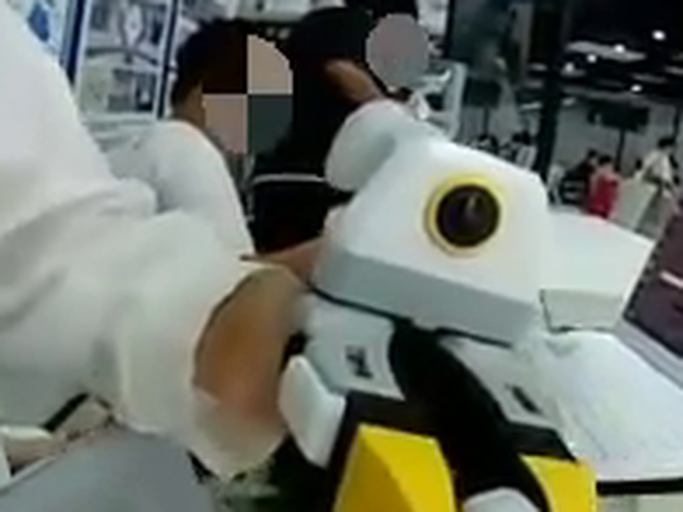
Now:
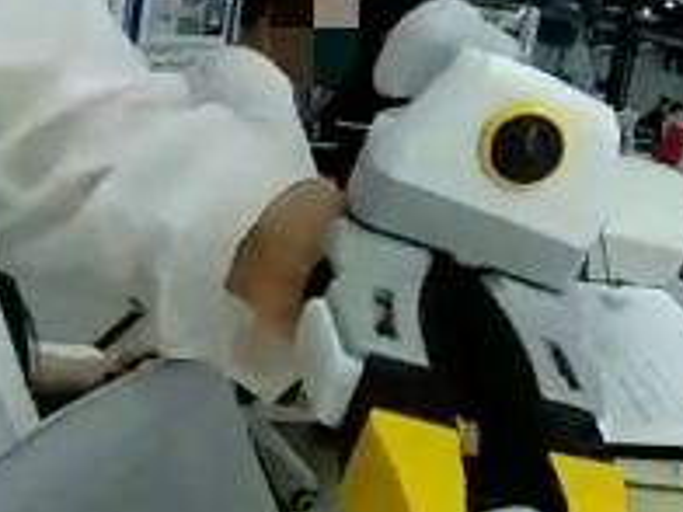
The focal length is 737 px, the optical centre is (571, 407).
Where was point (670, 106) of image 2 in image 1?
[598, 159]
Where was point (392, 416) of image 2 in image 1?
[380, 430]
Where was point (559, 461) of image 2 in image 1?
[532, 462]
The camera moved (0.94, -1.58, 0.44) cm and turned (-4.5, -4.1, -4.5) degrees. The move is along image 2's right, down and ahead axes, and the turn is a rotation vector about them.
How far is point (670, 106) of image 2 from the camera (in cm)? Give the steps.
Match in image 1: (598, 159)
Lens distortion: too large to triangulate
Estimated depth ~ 462.8 cm
